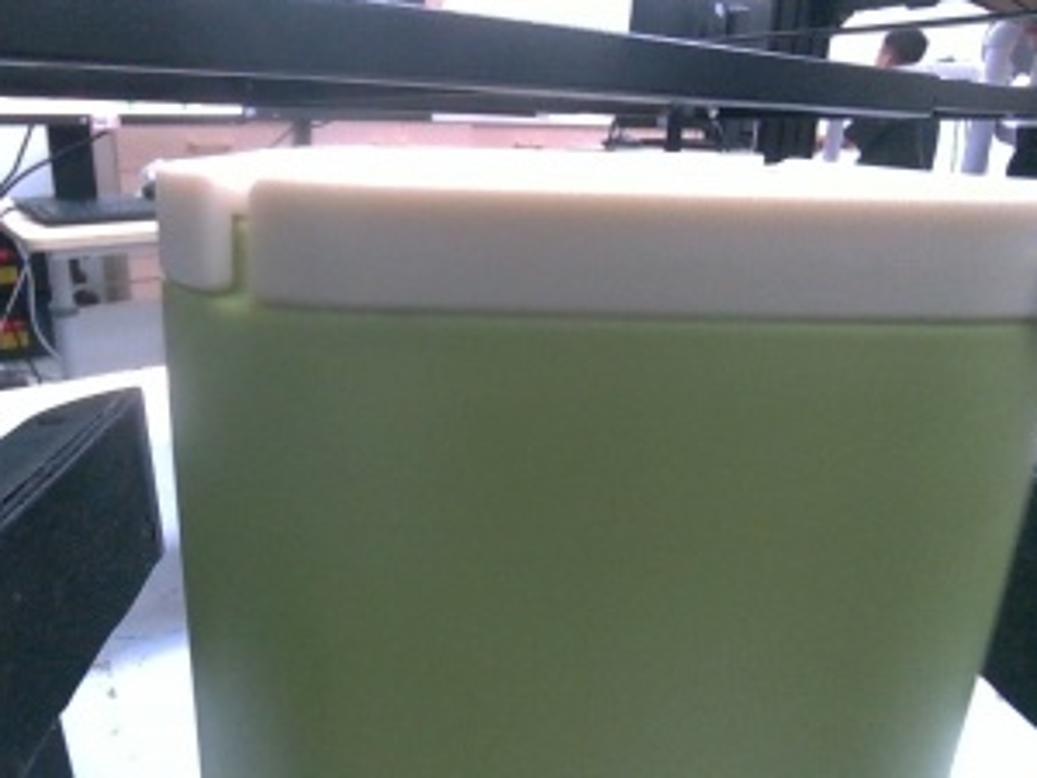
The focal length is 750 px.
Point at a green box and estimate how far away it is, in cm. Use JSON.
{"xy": [603, 537], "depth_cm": 4.4}
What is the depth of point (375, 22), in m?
0.132
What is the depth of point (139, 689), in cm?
17.9
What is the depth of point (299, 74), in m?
0.127
